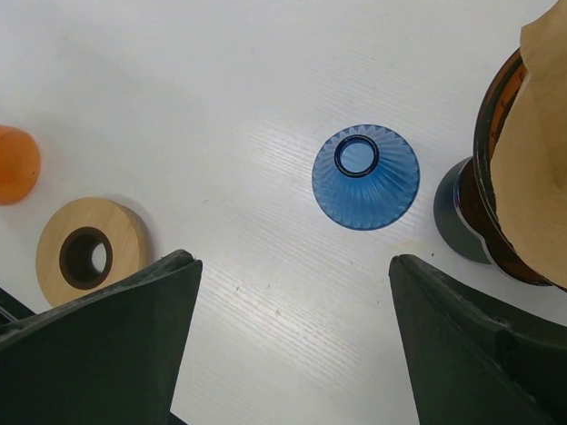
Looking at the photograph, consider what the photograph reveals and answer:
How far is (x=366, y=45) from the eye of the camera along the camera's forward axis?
0.360m

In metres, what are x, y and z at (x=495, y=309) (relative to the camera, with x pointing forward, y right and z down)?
(0.089, 0.050, 0.023)

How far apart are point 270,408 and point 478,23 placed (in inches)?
15.30

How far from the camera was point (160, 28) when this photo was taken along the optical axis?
0.424 metres

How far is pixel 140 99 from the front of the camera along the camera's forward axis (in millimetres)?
422

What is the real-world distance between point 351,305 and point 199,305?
14.6cm

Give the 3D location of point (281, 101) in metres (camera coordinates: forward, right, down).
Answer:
(0.378, -0.002, -0.107)

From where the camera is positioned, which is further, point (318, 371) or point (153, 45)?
point (153, 45)

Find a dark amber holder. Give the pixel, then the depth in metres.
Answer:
(482, 133), 0.126 metres

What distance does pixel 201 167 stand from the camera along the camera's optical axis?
394 millimetres

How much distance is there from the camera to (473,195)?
0.201m

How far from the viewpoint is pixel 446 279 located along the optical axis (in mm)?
112

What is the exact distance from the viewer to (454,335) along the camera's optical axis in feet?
0.291

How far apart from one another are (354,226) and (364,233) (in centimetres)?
1.1

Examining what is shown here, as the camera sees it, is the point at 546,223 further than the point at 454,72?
No

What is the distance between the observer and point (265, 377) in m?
0.356

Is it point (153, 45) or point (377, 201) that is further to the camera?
point (153, 45)

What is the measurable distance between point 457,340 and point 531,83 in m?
0.097
